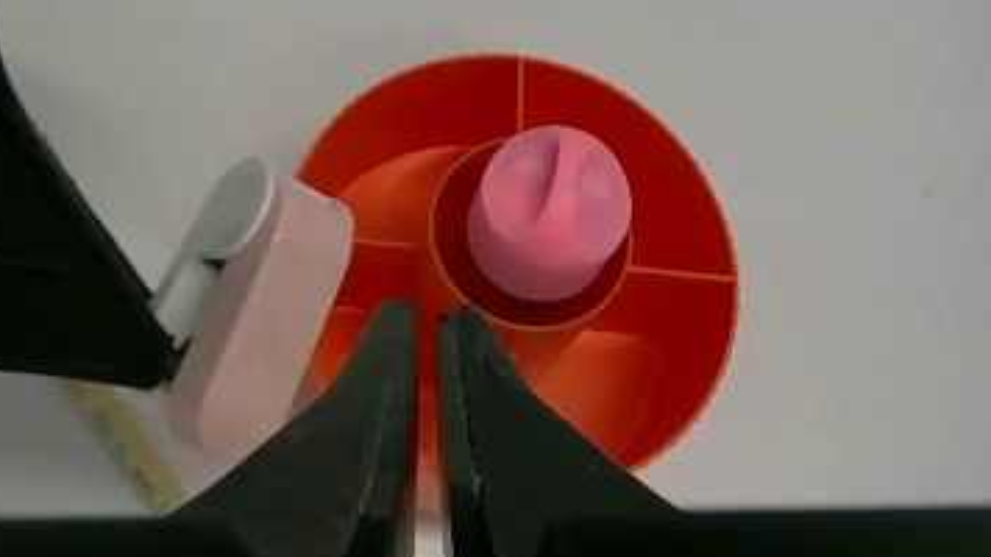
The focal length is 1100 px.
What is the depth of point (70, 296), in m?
0.24
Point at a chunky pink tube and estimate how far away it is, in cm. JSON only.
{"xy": [546, 201], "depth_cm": 28.9}
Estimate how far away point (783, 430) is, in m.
0.44
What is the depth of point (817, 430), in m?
0.44
